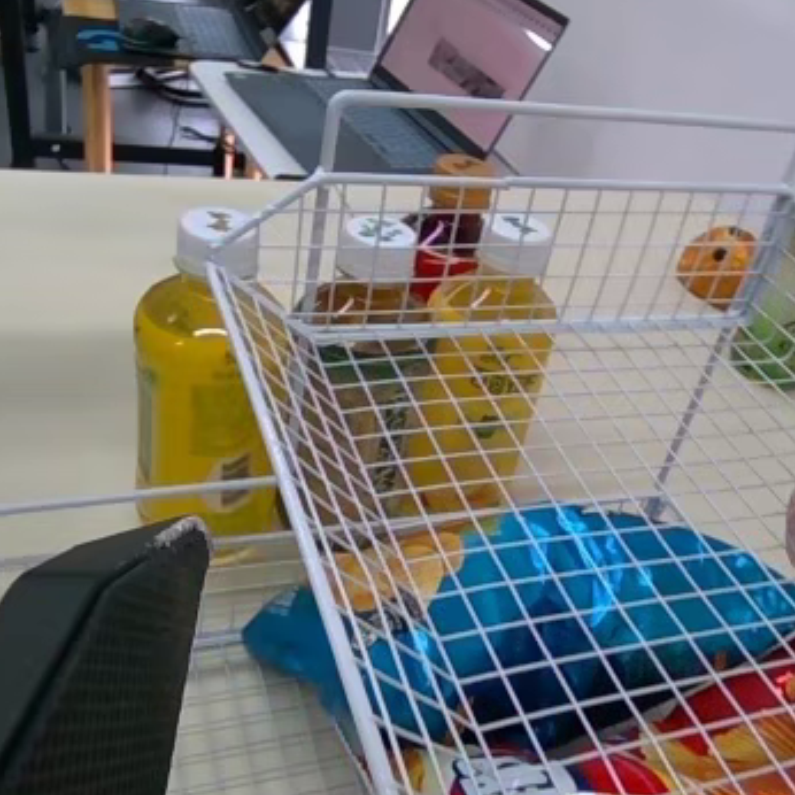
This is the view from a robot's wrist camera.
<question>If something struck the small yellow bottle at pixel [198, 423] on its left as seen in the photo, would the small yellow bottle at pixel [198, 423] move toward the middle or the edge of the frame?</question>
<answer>The middle</answer>
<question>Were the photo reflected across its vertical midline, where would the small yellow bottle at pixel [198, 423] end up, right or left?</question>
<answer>Right</answer>
